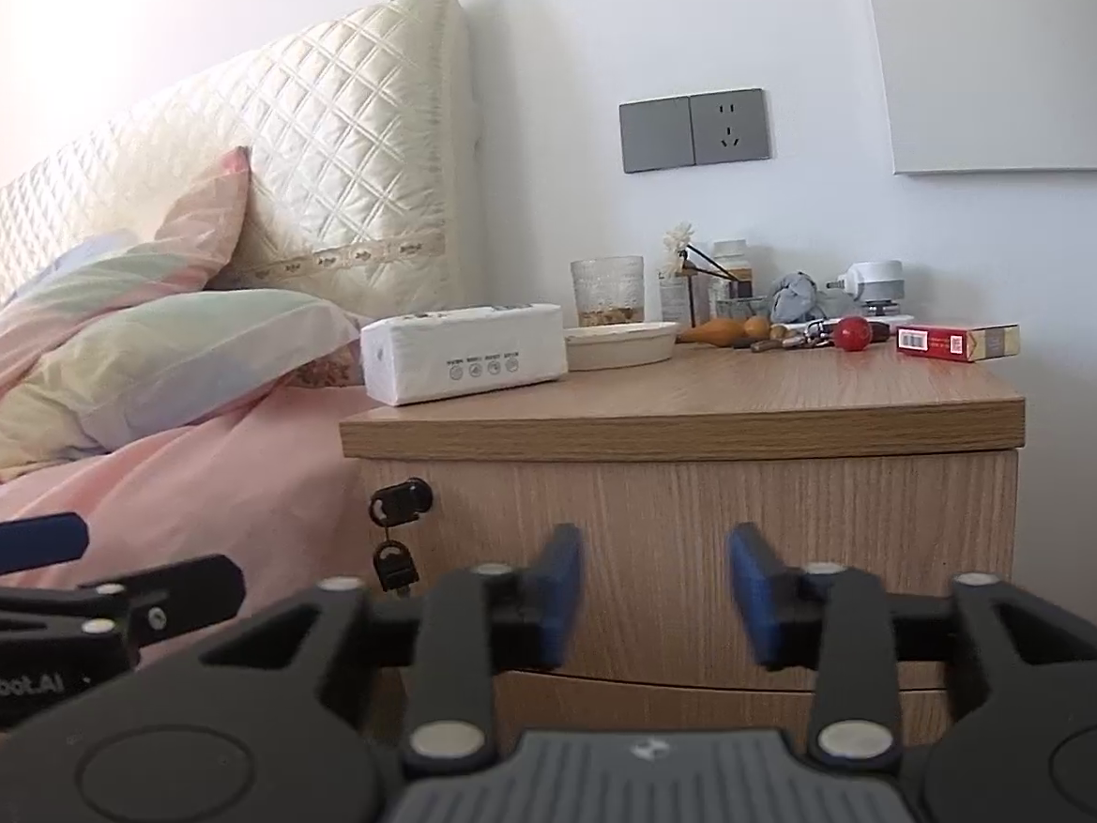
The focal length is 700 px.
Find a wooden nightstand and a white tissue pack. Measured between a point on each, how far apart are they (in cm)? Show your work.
Wooden nightstand: pixel (690, 417), depth ~ 35.0 cm
White tissue pack: pixel (464, 356), depth ~ 46.9 cm
Gap across the image ~ 15.2 cm
Depth gap = 46.9 - 35.0 = 11.9 cm
Straight-line distance = sqrt(gap across the image**2 + depth gap**2) = sqrt(15.2**2 + 11.9**2) = 19.3 cm
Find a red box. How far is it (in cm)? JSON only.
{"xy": [957, 342], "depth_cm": 43.9}
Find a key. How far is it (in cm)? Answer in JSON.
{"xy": [394, 562], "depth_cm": 39.3}
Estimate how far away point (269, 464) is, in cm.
46.6
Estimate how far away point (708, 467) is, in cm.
36.0
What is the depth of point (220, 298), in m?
0.532
